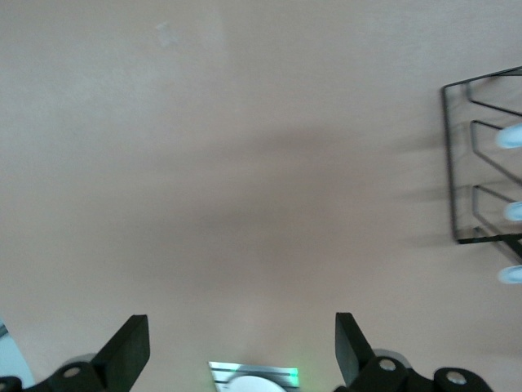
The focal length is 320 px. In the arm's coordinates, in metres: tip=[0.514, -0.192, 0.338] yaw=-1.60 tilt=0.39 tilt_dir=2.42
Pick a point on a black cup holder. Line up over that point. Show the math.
Black cup holder: pixel (478, 163)
Where the gripper would land: (314, 155)
Gap right in the image ~ 0.219 m
Gap up in the image ~ -0.002 m
Image right, in the arm's axes = (cos(yaw), sin(yaw)) = (cos(-1.60), sin(-1.60)) = (-0.029, -1.000)
Image up, in the arm's axes = (-sin(yaw), cos(yaw)) = (1.000, -0.029)
Move = gap right * image right + gap up * image up = 0.219 * (-0.029, -1.000) + (-0.002) * (1.000, -0.029) = (-0.008, -0.219) m
Goal = tip + move = (0.514, -0.192) + (-0.008, -0.219) = (0.506, -0.411) m
Distance to move = sqrt((-0.008)**2 + (-0.219)**2) = 0.219 m
Lined up to begin with (within 0.02 m)? 0.219 >= 0.02, so no
